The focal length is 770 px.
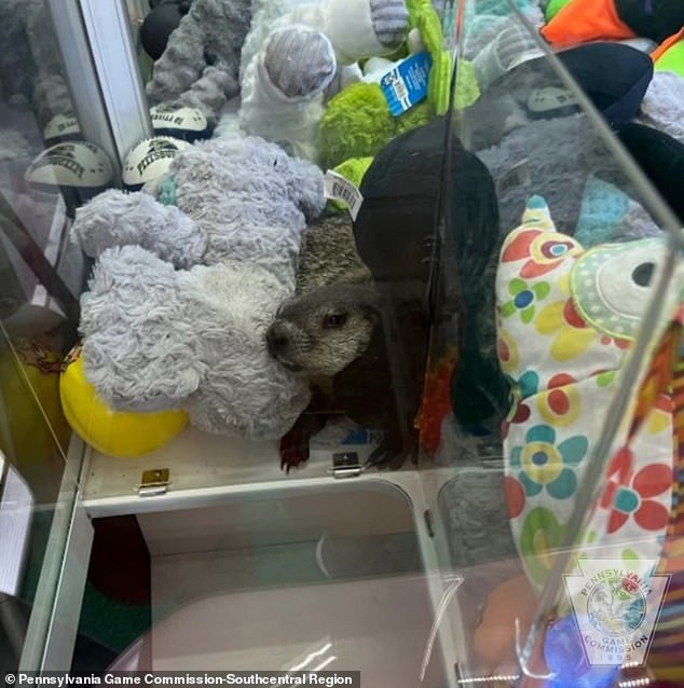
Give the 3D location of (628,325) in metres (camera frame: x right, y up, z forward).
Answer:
(0.17, 0.01, 0.46)

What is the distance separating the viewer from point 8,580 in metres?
0.78

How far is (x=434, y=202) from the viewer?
0.83 metres

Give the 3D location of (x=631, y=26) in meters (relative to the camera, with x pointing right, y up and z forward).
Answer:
(0.44, 0.49, 1.18)

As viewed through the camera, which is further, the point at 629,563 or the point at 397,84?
the point at 397,84

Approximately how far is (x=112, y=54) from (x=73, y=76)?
6 centimetres

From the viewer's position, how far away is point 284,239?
940 millimetres

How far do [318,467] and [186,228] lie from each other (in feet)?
1.10

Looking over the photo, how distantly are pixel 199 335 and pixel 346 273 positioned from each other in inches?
7.4

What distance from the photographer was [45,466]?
0.89m

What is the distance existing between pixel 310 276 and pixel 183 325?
17cm

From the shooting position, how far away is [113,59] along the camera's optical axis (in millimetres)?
1028

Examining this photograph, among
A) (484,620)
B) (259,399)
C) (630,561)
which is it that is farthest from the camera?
(259,399)

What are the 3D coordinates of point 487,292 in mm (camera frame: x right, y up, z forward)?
(127, 45, 677)

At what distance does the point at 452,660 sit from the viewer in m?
0.76

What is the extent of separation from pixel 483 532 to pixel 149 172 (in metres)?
0.66

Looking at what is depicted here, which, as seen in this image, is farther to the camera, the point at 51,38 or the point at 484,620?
the point at 51,38

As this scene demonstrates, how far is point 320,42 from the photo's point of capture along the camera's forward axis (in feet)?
3.31

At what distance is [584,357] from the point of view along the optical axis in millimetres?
522

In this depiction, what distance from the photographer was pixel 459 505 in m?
0.79

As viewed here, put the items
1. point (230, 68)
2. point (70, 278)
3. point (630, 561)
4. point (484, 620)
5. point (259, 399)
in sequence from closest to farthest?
1. point (630, 561)
2. point (484, 620)
3. point (259, 399)
4. point (70, 278)
5. point (230, 68)

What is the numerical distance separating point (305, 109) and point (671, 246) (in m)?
0.84

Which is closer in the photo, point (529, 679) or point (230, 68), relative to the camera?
point (529, 679)
